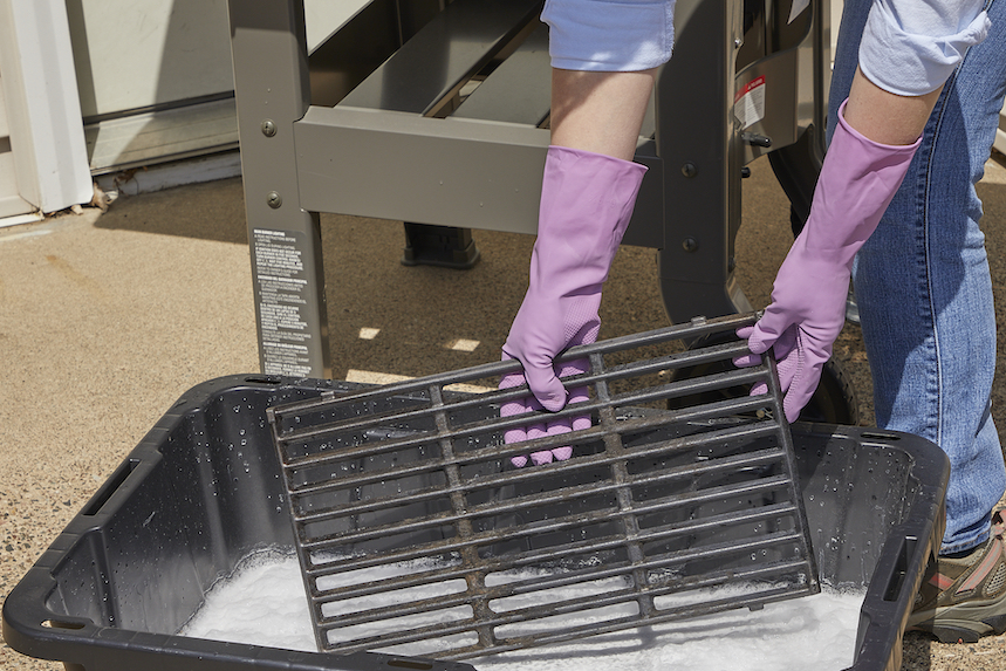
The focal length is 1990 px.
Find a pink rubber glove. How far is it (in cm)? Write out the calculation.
Location: (567, 287)
Opposite edges: (525, 464), (595, 155)
Span in the image = √((595 − 525)² + (464 − 155)²) = 317 px
True span ≈ 28.7 cm
Depth = focal length × true span ÷ span in the image = 1990 × 28.7 ÷ 317 = 180.2 cm
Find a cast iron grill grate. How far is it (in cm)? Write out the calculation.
Location: (555, 522)
Opposite edges: (294, 531), (792, 472)
Span in the image = √((792 − 294)² + (531 − 472)²) = 501 px
True span ≈ 47.0 cm
Depth = focal length × true span ÷ span in the image = 1990 × 47.0 ÷ 501 = 186.7 cm
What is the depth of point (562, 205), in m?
1.796
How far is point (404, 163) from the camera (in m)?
2.150
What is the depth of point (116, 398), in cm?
249.9
